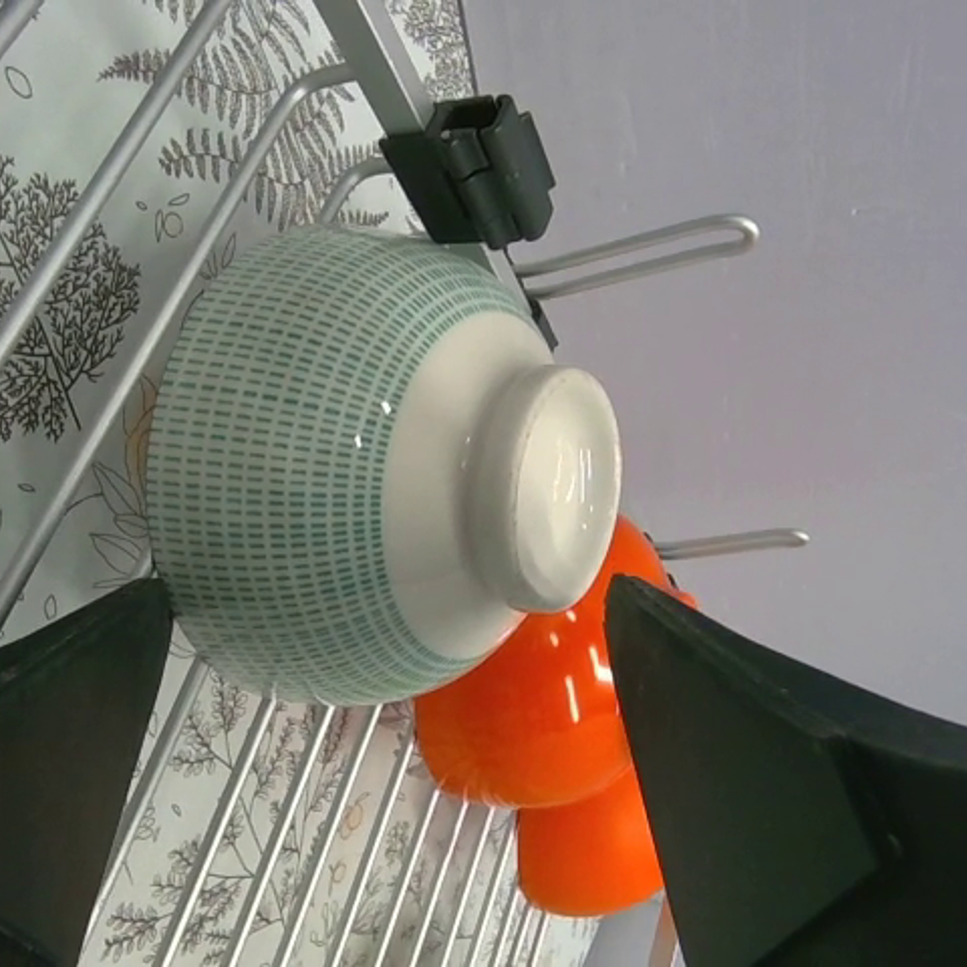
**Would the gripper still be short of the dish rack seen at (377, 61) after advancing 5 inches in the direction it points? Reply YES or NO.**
NO

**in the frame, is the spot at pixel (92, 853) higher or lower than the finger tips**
lower

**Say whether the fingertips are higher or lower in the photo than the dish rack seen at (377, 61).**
lower

